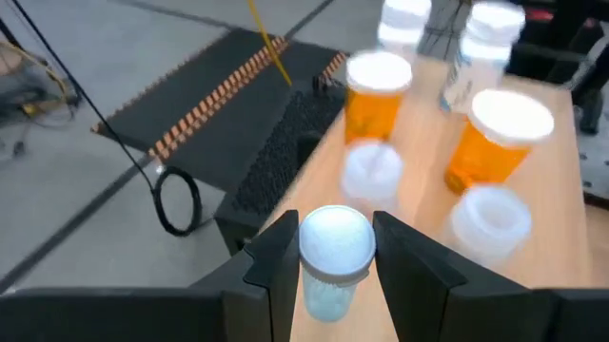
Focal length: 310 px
<question>what depth is the surface at 507,158 at
[millimeters] Number only.</question>
<answer>187</answer>
<question>Any idea how far the surface at 378,250 is from the small pale blue bottle at 332,252? [millimeters] Number only.</question>
<answer>15</answer>
<question>Checking: how far is the small pale blue bottle at 332,252 from my camera right now? [millimeters] Number only.</question>
<answer>94</answer>
<question>How far does the surface at 476,46 lie from the point of view of this shot? [millimeters] Number only.</question>
<answer>240</answer>
<question>What's the z-distance of the surface at 118,275 from the camera? [millimeters] Number only.</question>
<answer>1173</answer>
<question>Is the surface at 237,157 more than 1000 millimeters from where the picture was taken?</question>
<answer>Yep.</answer>
<question>Range to the surface at 378,250? [millimeters] Number only.</question>
<answer>97</answer>
<question>camera to the surface at 38,154 distance pls
[millimeters] Number only.</question>
<answer>1619</answer>
